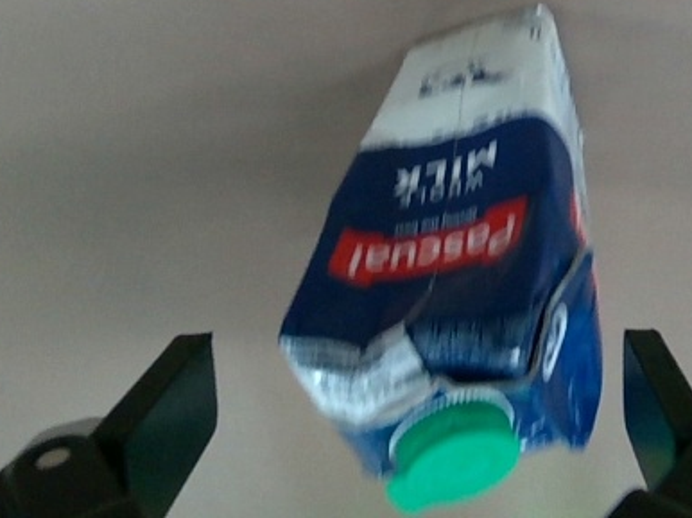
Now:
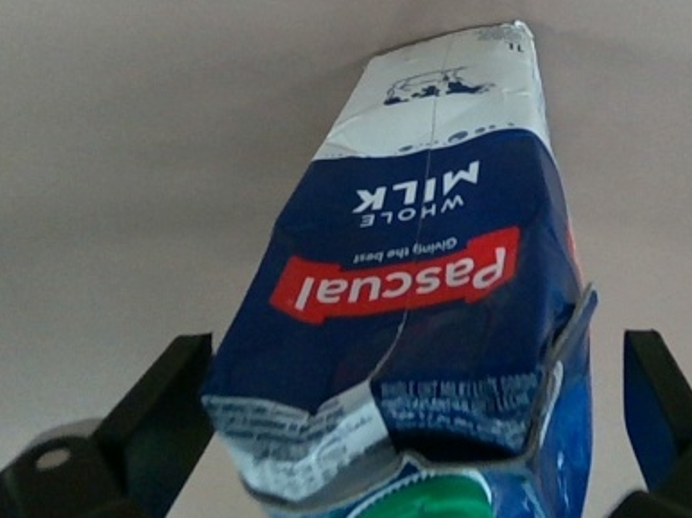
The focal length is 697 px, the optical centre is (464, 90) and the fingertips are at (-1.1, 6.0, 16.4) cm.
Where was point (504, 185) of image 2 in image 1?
[516, 163]
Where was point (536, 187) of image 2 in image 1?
[542, 164]
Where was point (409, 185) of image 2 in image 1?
[440, 164]
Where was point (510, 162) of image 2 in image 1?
[522, 142]
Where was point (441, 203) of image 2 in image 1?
[466, 179]
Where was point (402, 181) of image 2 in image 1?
[434, 160]
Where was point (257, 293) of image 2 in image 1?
[318, 261]
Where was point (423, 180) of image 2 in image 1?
[451, 159]
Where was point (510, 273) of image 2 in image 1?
[516, 239]
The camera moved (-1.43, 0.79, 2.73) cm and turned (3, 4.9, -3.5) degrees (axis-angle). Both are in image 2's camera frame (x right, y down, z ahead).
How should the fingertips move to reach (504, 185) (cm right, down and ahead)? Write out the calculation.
In image 1: (516, 163)
Lens distortion: small
With the camera's turn undone = (516, 163) rotated by (-3, -4.9, 3.5) degrees = (451, 201)
Shift in x = 451 - 504 = -53 px
Pixels from centre = 451 - 464 = -13 px
Depth = (focal length * move right - pixels from centre * move ahead) / shift = (697 * (-1.43) - (-13) * 2.73) / (-53) = (-996.71 - (-35.49)) / (-53) = -961.22 / (-53) = 18.1 cm
Right of the camera = (x - centre x) * depth / focal length = (504 - 464) * 18.1 / 697 = 1.0 cm
Down from the camera = (y - centre y) * depth / focal length = (185 - 90) * 18.1 / 697 = 2.5 cm
Offset = (right, down, depth) - fingertips = (1.0, 2.5, 18.1) - (-1.1, 6.0, 16.4) = (2.1, -3.5, 1.7) cm
Between the fingers? no
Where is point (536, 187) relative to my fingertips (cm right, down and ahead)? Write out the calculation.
In image 1: (542, 164)
Lens distortion: small
With the camera's turn undone = (542, 164) rotated by (-3, -4.9, 3.5) degrees = (477, 203)
Shift in x = 477 - 536 = -59 px
Pixels from centre = 477 - 464 = 13 px
Depth = (focal length * move right - pixels from centre * move ahead) / shift = (697 * (-1.43) - 13 * 2.73) / (-59) = (-996.71 - 35.49) / (-59) = -1032.2 / (-59) = 17.5 cm
Right of the camera = (x - centre x) * depth / focal length = (536 - 464) * 17.5 / 697 = 1.8 cm
Down from the camera = (y - centre y) * depth / focal length = (187 - 90) * 17.5 / 697 = 2.4 cm
Offset = (right, down, depth) - fingertips = (1.8, 2.4, 17.5) - (-1.1, 6.0, 16.4) = (2.9, -3.6, 1.1) cm
Between the fingers? no
